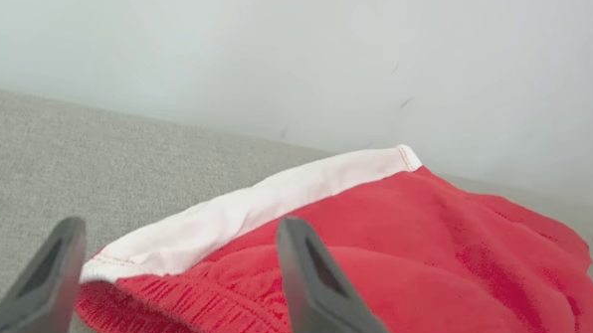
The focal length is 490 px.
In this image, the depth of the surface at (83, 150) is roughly 25.5 cm.
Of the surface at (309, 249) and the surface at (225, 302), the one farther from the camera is the surface at (225, 302).
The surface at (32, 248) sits 18.0 cm from the camera.
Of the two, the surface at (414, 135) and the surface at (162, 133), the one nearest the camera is the surface at (162, 133).
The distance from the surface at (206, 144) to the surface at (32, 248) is 15.8 cm.
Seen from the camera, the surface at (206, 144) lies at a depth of 32.1 cm.
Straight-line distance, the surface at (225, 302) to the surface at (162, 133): 19.1 cm.
